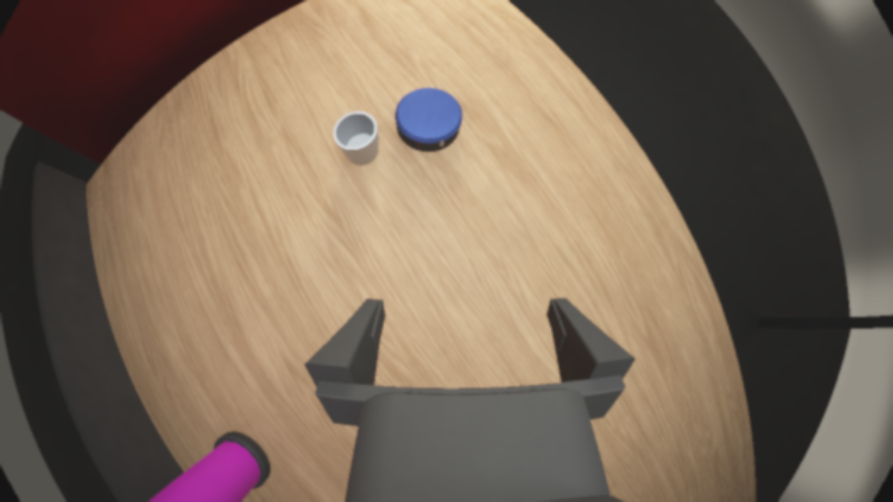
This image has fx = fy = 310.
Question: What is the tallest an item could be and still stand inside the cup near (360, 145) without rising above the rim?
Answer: 4.6 centimetres

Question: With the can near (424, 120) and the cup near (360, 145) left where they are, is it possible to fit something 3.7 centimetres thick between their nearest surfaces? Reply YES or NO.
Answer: NO

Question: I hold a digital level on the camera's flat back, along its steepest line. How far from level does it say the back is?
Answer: 9°

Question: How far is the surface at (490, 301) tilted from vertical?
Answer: 90°

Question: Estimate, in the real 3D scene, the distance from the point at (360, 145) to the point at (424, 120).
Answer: 8.8 centimetres

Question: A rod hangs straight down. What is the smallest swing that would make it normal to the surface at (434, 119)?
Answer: 0°

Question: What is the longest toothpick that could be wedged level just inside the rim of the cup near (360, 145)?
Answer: 4.6 centimetres

